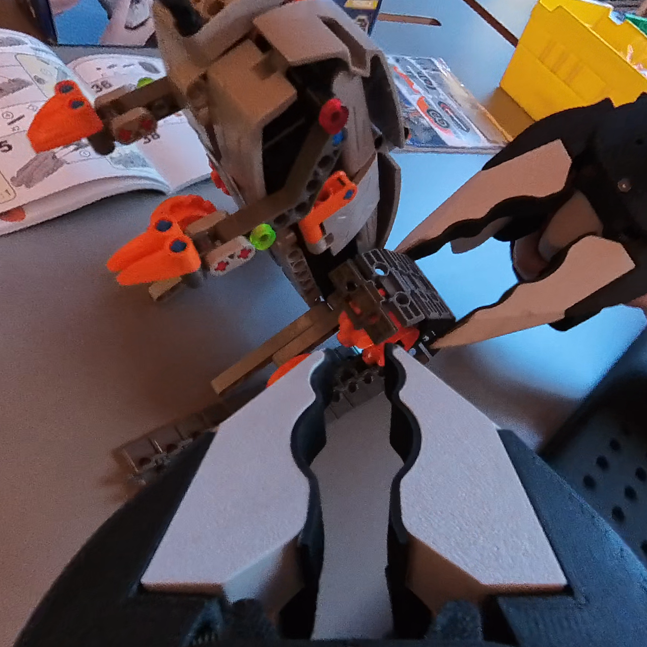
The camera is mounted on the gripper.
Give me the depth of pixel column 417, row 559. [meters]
Maybe 0.063 m.
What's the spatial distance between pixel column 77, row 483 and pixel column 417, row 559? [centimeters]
Around 16.2 cm, point to point.
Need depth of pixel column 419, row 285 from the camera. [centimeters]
Close to 19.0 cm.
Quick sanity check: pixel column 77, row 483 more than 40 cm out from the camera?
no
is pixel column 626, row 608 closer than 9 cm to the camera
yes
